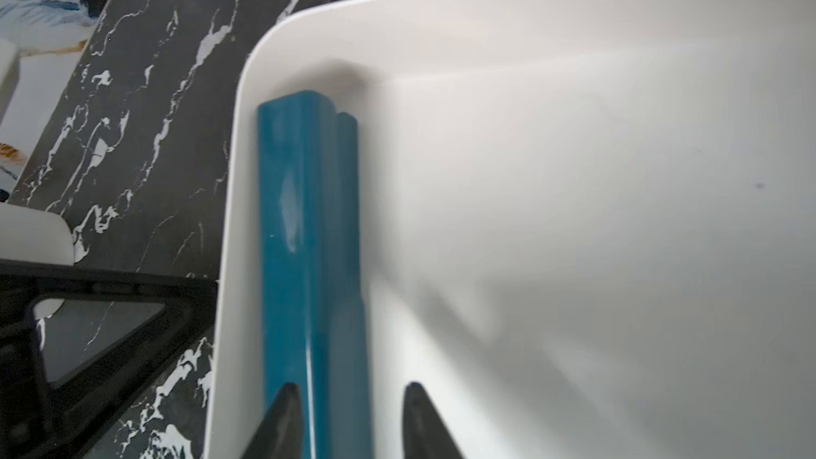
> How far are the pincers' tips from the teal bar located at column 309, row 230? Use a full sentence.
The teal bar located at column 309, row 230 is located 4.8 centimeters from the end effector's fingertips.
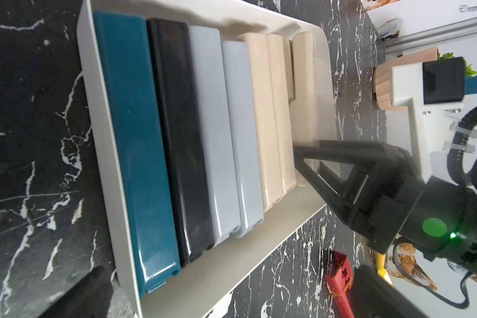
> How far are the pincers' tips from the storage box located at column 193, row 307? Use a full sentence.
The storage box located at column 193, row 307 is located 7.3 centimeters from the end effector's fingertips.
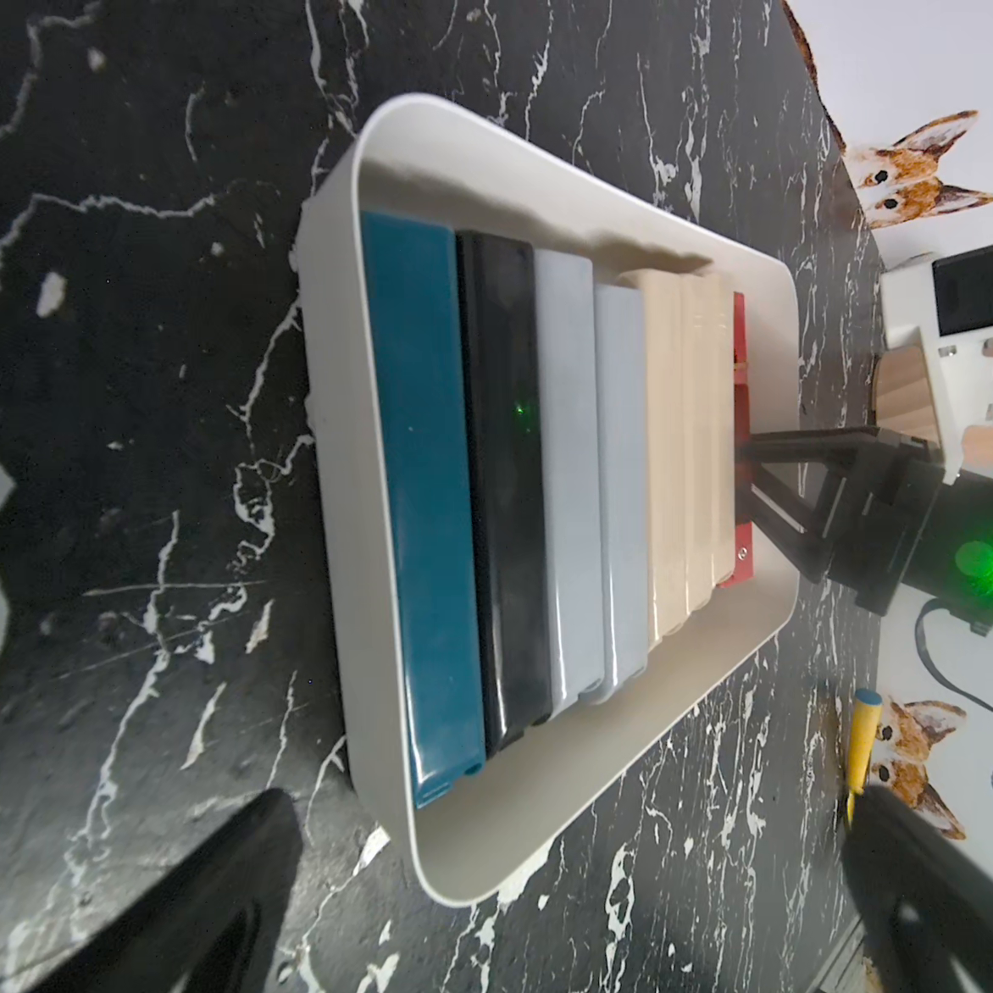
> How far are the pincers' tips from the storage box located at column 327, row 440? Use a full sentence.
The storage box located at column 327, row 440 is located 9.9 centimeters from the end effector's fingertips.
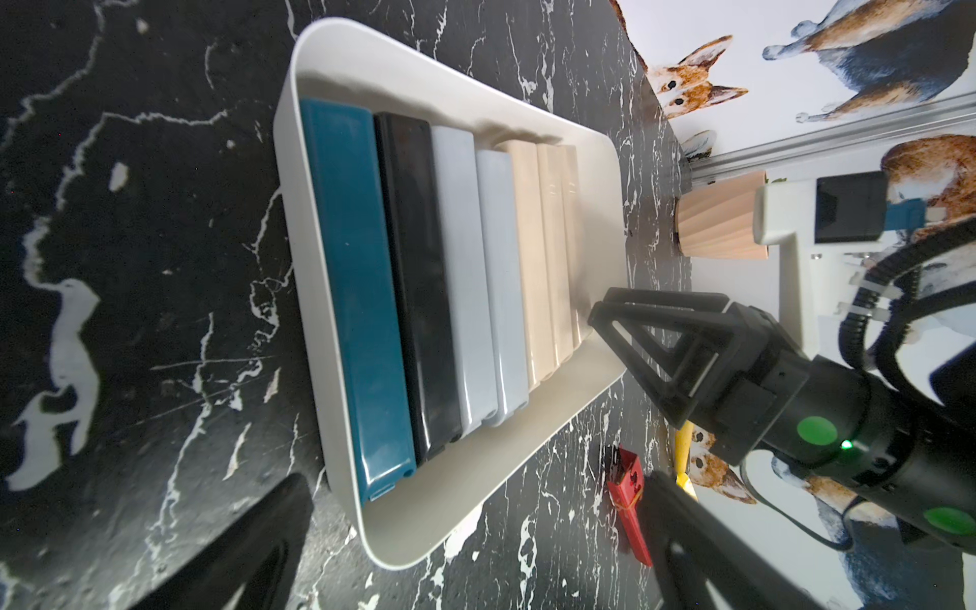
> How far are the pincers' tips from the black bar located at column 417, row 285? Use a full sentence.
The black bar located at column 417, row 285 is located 7.3 centimeters from the end effector's fingertips.
